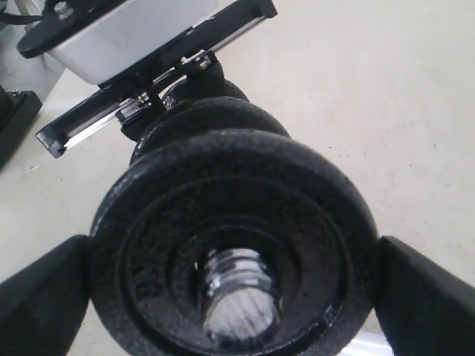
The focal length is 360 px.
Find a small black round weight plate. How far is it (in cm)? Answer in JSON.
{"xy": [256, 190], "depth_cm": 9.3}
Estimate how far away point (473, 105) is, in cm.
40.5
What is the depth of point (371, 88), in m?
0.45
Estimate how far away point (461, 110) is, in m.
0.40
